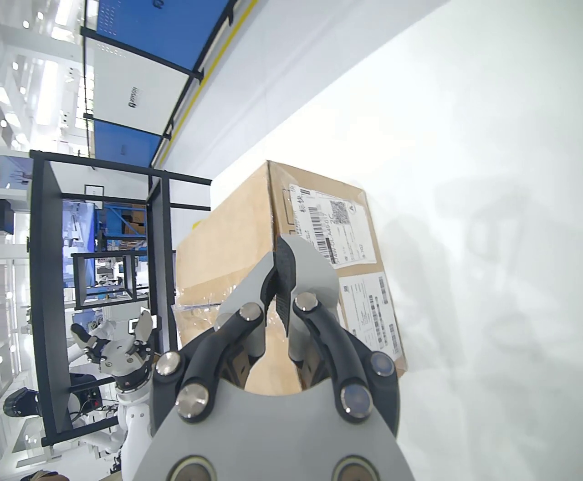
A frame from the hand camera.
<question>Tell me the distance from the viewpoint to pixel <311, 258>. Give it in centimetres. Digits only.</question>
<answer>10.0</answer>
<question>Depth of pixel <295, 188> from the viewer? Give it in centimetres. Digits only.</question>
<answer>20.0</answer>
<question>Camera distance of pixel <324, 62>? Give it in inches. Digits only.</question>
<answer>45.1</answer>
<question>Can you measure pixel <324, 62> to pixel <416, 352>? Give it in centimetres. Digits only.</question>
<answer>142.9</answer>
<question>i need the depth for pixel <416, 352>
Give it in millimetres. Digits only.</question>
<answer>258</answer>
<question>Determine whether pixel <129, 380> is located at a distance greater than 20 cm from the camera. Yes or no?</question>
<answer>yes</answer>
